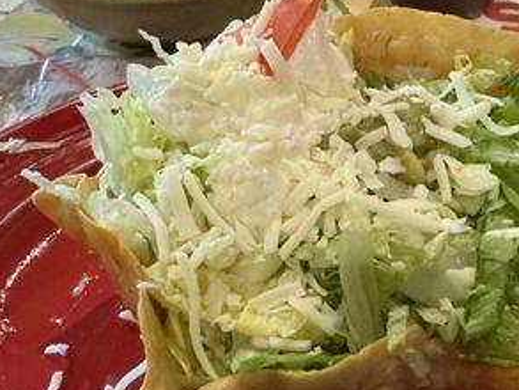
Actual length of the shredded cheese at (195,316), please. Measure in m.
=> 0.031 m
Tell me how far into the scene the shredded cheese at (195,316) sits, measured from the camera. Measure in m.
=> 0.320 m
